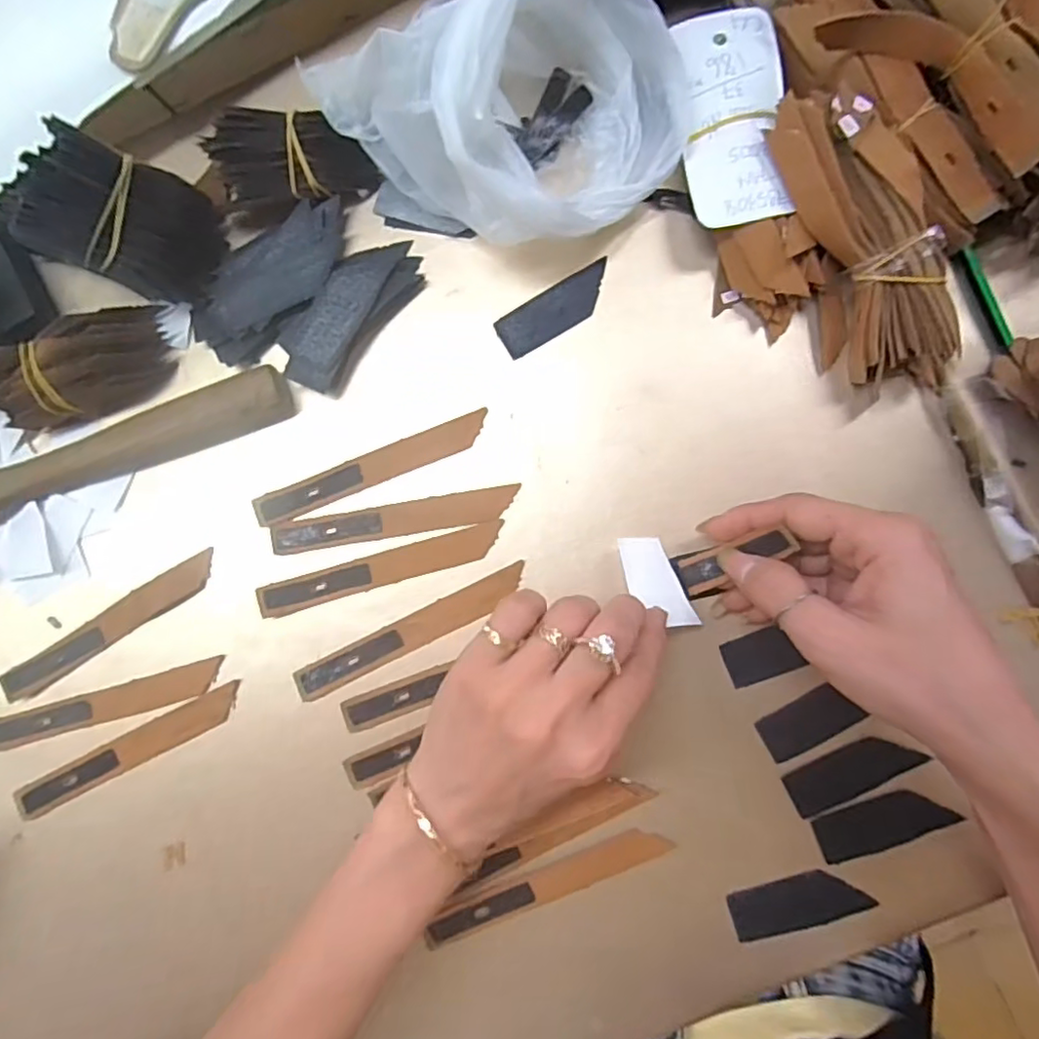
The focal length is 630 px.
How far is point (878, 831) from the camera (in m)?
0.291
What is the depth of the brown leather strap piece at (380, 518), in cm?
31.6
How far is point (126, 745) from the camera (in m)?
0.315
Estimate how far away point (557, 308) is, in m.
0.315
